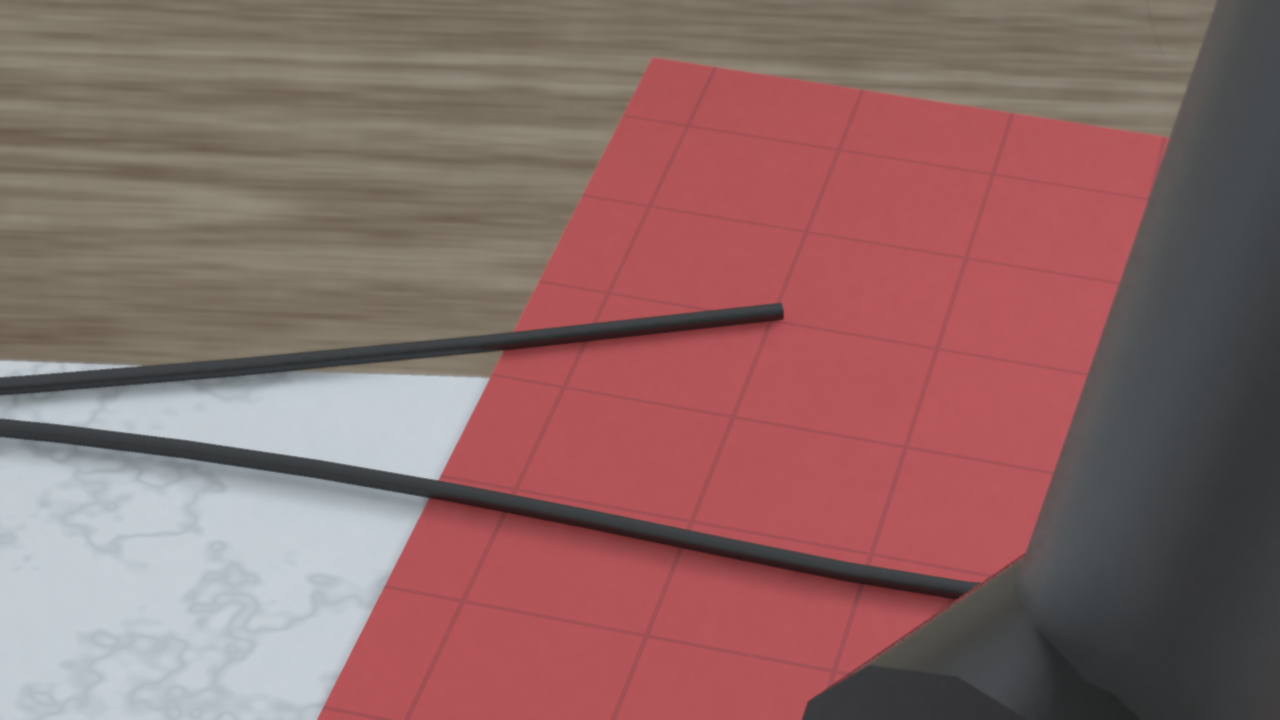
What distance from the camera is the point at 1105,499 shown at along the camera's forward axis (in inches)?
11.69

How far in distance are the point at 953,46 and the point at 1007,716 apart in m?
0.666

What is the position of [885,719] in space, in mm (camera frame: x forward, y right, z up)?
(317, 24, -34)

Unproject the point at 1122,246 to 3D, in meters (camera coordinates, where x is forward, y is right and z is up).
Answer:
(0.619, 0.091, 0.021)

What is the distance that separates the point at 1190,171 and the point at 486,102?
702mm

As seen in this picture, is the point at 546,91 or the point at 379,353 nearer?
the point at 379,353

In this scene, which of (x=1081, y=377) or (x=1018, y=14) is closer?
(x=1081, y=377)

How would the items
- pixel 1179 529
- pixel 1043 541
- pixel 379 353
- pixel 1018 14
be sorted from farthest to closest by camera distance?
pixel 1018 14
pixel 379 353
pixel 1043 541
pixel 1179 529

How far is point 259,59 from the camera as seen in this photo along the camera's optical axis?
962 mm

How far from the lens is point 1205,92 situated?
0.274m

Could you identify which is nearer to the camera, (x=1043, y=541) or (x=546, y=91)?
(x=1043, y=541)

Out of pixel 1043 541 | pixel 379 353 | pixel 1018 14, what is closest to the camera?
pixel 1043 541

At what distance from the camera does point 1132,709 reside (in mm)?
304

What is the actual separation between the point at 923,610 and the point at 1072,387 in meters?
0.069

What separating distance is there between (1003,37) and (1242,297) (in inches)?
27.09

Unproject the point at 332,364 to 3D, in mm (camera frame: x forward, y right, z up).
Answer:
(579, -54, -1)

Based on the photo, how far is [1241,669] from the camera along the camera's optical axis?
0.969ft

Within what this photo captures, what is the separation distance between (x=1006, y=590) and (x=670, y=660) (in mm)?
201

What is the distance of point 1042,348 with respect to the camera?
0.592 metres

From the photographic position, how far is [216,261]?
1.004 metres

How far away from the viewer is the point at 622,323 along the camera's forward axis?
0.589 meters

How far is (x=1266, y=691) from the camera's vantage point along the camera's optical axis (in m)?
0.296
